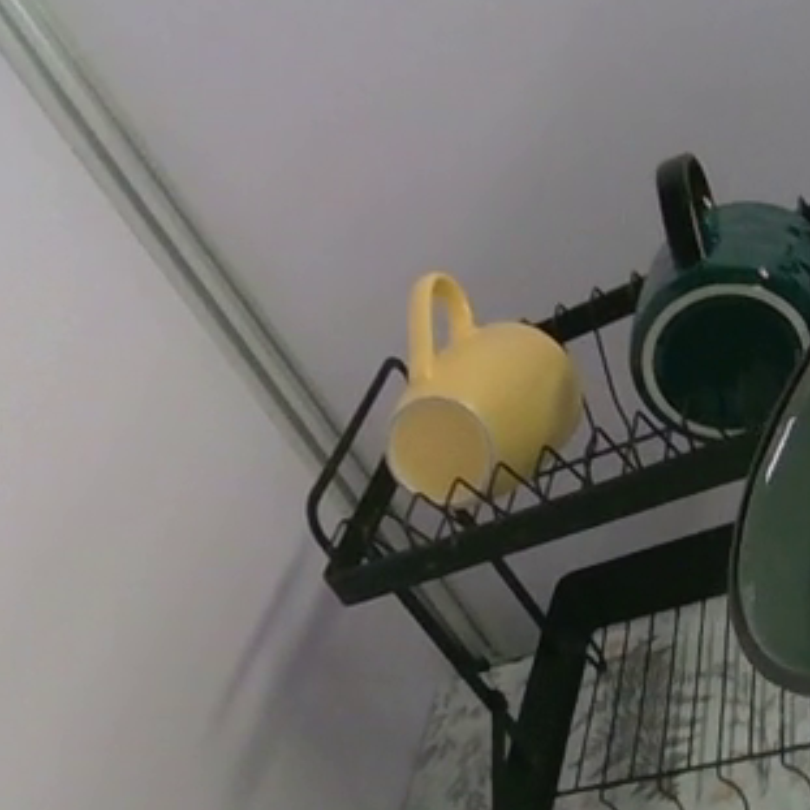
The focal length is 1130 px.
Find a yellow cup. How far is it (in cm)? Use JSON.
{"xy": [493, 389], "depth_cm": 52.5}
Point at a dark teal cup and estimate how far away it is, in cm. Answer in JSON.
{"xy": [738, 285], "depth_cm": 45.5}
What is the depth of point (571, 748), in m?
0.73
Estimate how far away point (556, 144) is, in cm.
67.7
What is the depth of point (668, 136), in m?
0.66
